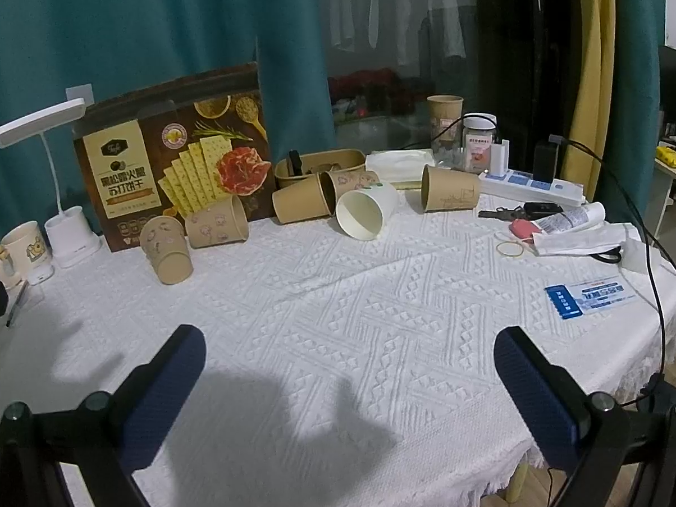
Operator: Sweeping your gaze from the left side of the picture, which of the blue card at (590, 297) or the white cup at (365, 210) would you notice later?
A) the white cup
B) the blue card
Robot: B
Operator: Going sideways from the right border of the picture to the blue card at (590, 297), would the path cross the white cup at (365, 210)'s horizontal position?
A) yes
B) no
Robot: B
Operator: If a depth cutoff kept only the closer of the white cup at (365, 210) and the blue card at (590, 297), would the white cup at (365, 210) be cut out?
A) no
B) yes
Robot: B
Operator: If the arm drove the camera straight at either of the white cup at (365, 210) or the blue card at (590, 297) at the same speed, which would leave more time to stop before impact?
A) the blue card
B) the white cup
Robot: B
